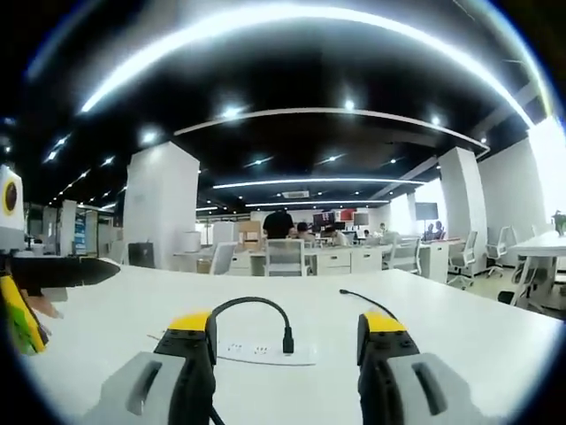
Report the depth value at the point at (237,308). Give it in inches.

17.3 inches

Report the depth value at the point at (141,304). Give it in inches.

14.8 inches

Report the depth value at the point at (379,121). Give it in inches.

107.3 inches

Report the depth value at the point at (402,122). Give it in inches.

101.6 inches

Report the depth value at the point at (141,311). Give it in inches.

13.0 inches

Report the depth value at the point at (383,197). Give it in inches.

214.3 inches

